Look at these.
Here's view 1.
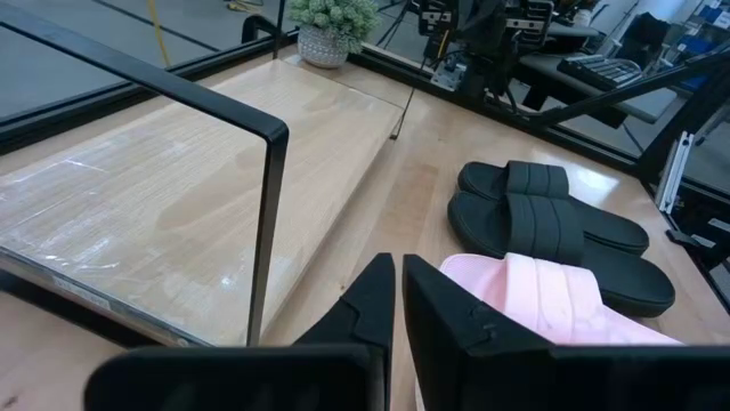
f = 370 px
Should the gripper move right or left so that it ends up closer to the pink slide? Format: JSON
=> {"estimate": "right"}
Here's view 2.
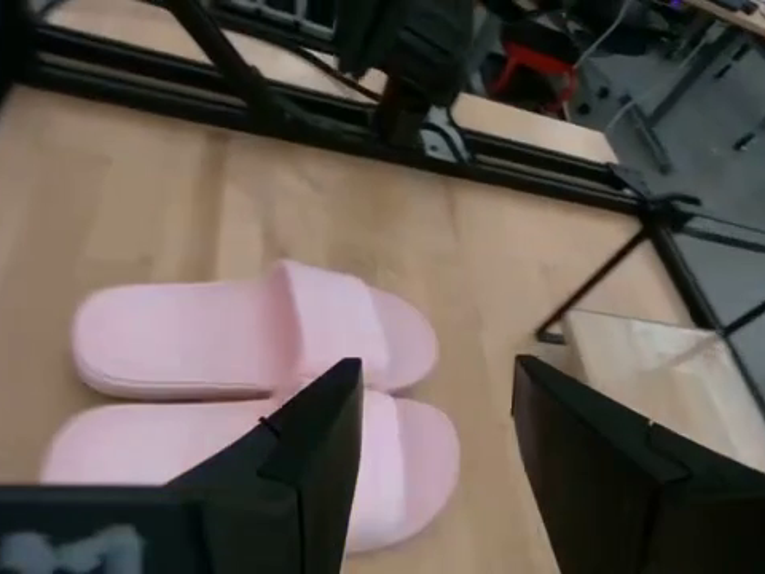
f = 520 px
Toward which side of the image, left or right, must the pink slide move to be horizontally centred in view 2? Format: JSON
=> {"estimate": "right"}
